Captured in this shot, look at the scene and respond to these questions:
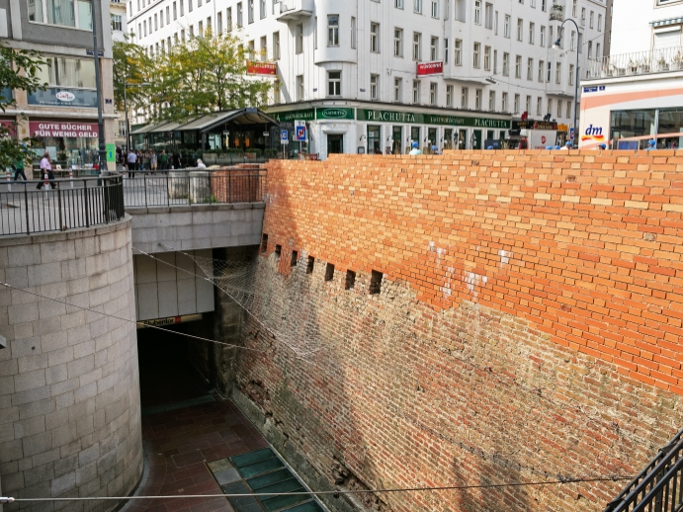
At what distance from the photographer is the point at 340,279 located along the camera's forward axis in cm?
1185

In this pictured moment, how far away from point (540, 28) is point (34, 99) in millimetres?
36836

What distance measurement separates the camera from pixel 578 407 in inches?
278

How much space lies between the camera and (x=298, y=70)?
36.2 meters

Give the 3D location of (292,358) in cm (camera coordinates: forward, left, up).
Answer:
(1363, 111, -230)

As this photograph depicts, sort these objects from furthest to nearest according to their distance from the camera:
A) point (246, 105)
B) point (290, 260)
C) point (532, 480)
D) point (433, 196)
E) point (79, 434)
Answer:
point (246, 105) > point (290, 260) > point (79, 434) > point (433, 196) > point (532, 480)

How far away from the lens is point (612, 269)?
22.1ft

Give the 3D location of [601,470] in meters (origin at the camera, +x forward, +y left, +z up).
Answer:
(6.78, -2.96, -2.44)

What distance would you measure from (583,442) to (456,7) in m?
37.3

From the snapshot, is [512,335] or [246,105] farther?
[246,105]

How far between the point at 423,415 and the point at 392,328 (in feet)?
5.07

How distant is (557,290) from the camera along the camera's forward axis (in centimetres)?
729

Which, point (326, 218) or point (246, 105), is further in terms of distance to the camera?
point (246, 105)

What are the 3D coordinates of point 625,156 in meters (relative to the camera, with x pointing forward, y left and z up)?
(6.58, -3.12, 1.09)

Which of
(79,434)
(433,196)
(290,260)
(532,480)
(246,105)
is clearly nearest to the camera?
(532,480)

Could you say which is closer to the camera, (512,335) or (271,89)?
(512,335)

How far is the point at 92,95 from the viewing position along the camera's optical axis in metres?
28.2

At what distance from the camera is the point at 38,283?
10174 millimetres

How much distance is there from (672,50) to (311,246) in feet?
56.9

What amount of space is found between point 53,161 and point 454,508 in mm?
24304

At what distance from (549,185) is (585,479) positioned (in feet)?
11.5

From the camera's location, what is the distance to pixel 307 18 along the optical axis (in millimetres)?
34953

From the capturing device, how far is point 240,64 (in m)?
35.8
